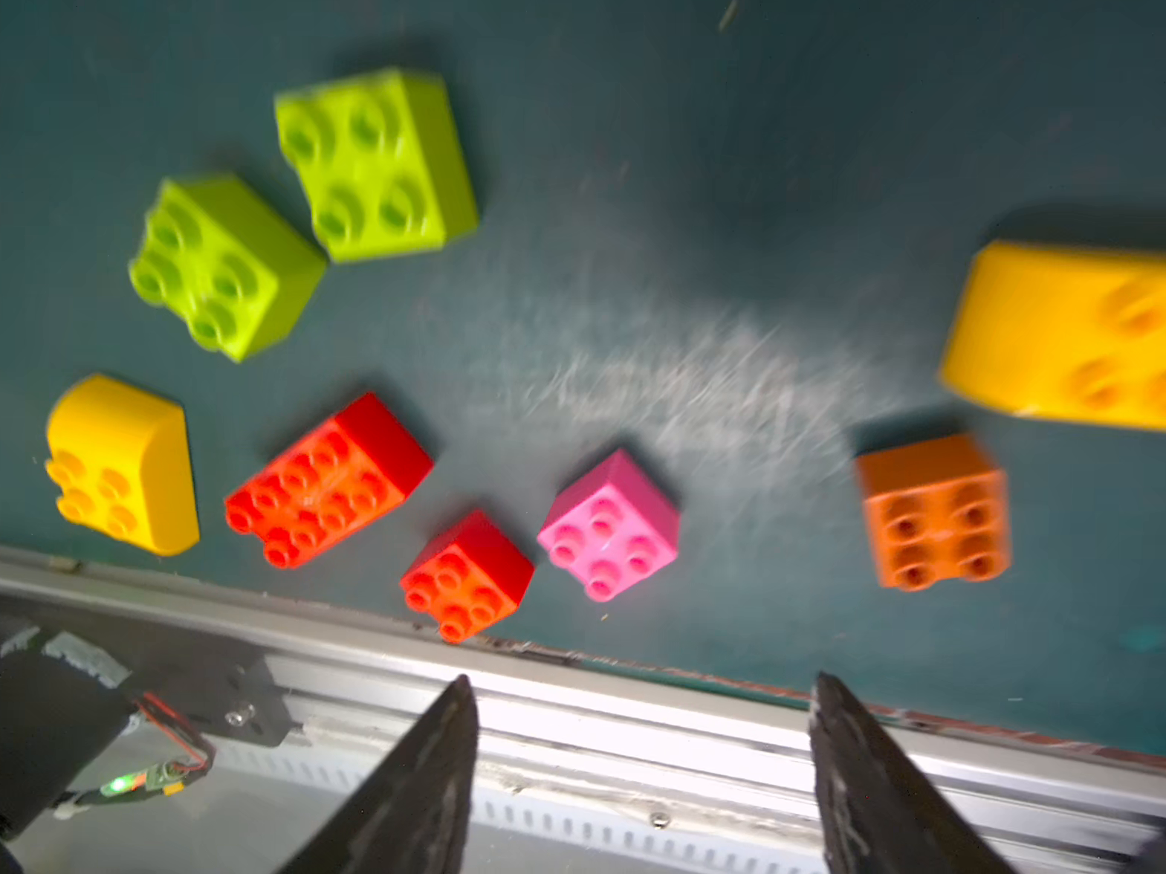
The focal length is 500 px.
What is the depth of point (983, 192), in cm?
11.5
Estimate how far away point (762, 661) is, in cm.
19.8
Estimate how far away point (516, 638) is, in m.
0.21
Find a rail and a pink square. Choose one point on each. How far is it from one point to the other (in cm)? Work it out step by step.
Rail: pixel (640, 719), depth ≈ 22.5 cm
Pink square: pixel (609, 525), depth ≈ 15.3 cm
Offset in the image plane ≈ 9.5 cm
Depth offset = 22.5 - 15.3 = 7.2 cm
Total distance = √(offset in the image plane² + depth offset²) = √(9.5² + 7.2²) = 11.9 cm
